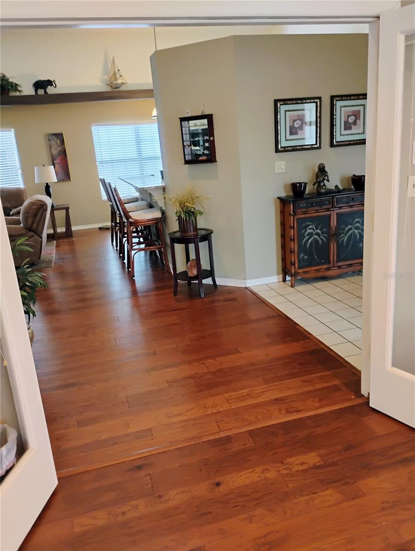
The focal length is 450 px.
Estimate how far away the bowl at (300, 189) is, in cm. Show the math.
Opposite edges: (291, 188), (306, 188)
Physical size ≈ 16.1 cm
Apparent size = 306 - 291 = 15 px
Distance from the camera = focal length * physical size / apparent size = 450 * 16.1 / 15 = 483.0 cm
